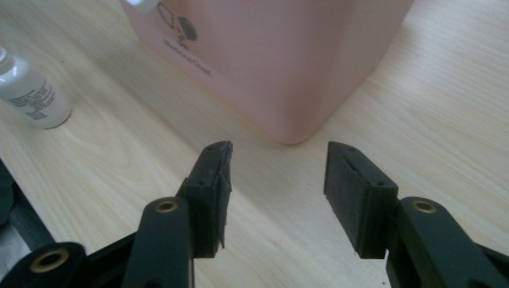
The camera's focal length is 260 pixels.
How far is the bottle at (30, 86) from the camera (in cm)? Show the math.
Actual span: about 3.2 cm
Endpoints: (14, 108), (42, 72)
Span in the image = sqrt((42 - 14)^2 + (108 - 72)^2) = 46 px
Distance from the camera = focal length * actual span / span in the image = 260 * 3.2 / 46 = 18.1 cm
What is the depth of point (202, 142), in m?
0.20
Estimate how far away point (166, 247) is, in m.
0.05
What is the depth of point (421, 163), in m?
0.19
